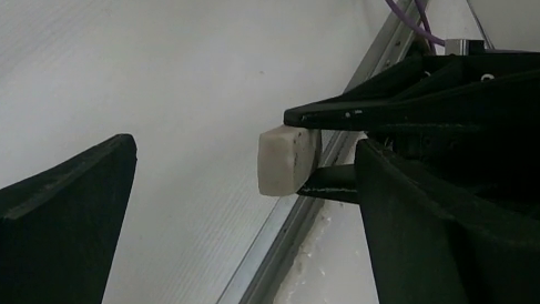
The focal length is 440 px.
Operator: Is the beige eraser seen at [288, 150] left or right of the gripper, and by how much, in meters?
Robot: right 0.016
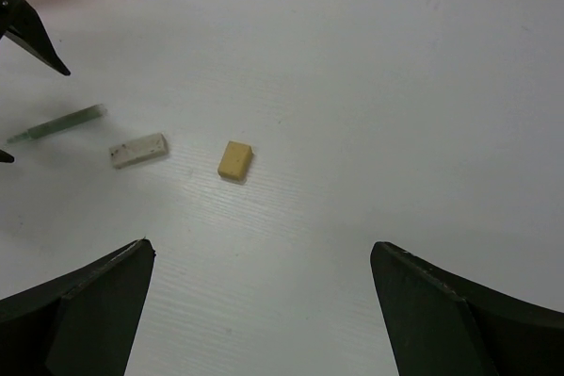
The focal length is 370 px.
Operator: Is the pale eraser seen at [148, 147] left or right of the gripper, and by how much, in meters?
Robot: left 0.107
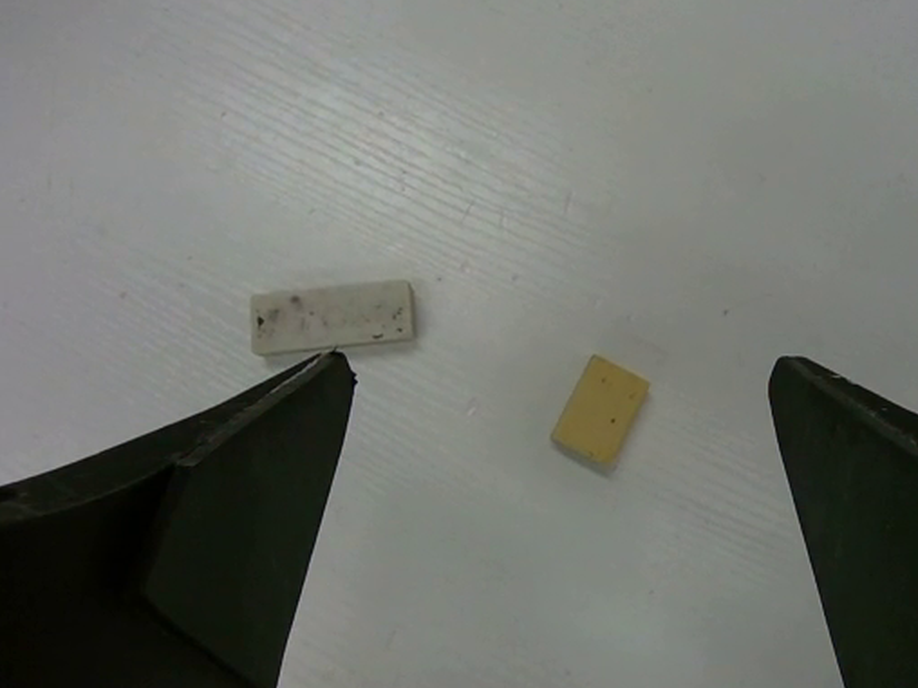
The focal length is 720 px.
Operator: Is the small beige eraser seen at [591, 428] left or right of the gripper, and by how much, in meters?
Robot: right 0.012
